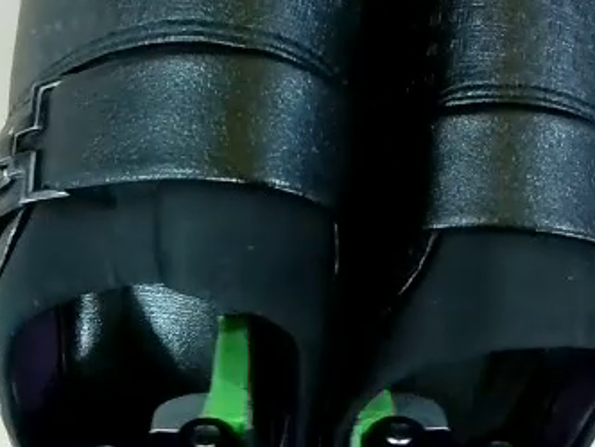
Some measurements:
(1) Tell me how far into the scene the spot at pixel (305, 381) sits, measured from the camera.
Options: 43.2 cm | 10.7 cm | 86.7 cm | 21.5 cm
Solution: 10.7 cm
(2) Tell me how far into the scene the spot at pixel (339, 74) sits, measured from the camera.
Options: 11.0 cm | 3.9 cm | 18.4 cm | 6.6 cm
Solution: 11.0 cm
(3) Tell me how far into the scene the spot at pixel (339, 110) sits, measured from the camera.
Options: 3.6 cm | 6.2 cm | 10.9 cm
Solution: 10.9 cm
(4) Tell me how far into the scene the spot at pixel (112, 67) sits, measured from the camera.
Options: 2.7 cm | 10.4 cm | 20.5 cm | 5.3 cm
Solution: 10.4 cm
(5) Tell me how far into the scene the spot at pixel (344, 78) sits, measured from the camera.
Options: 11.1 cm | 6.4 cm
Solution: 11.1 cm
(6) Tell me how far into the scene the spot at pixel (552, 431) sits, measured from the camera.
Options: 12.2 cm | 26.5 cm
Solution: 12.2 cm
